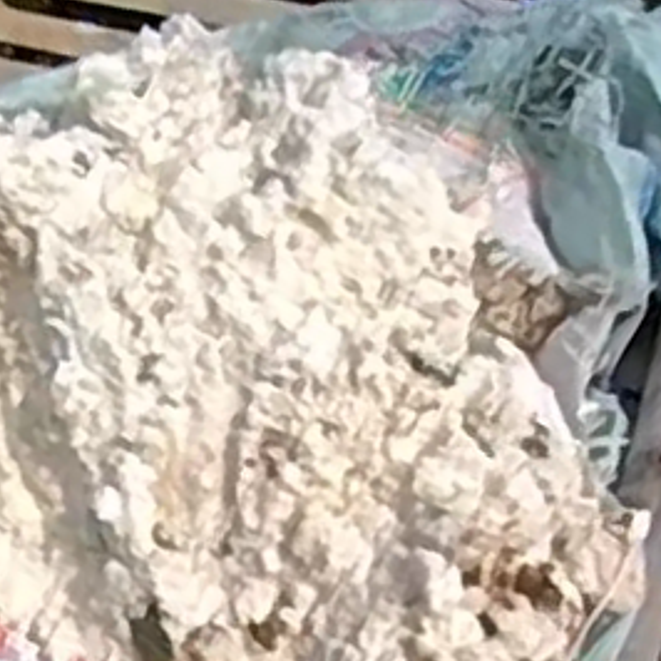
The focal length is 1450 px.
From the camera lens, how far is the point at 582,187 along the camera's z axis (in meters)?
0.83

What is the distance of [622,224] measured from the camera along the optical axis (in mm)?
810

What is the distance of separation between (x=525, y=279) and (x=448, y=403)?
137 millimetres

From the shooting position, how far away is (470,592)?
2.141 ft

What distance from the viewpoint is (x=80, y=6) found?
3.701ft

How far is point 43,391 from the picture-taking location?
0.74 metres

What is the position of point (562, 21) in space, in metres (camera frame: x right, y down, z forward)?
(0.144, -0.193, 0.930)

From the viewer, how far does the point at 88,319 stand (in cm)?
70.1

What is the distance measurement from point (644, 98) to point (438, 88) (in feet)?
0.48

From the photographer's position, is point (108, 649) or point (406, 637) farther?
point (108, 649)

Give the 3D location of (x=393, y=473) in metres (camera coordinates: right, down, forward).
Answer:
(0.029, 0.067, 0.686)

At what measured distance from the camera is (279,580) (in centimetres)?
68.6

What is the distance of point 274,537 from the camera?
0.68 metres

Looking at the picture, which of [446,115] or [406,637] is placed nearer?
[406,637]

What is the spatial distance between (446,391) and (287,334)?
81mm

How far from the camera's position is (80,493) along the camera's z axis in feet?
2.48

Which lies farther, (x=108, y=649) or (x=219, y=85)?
(x=219, y=85)

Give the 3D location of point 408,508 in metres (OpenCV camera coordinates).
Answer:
(0.036, 0.082, 0.677)

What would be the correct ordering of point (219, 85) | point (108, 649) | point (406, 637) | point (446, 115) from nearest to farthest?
point (406, 637), point (108, 649), point (219, 85), point (446, 115)

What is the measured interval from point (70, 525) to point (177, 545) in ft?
0.29

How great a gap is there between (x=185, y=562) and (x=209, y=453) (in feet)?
0.18

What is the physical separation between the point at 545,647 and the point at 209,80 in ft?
1.21

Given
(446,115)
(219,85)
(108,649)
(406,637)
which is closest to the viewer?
(406,637)
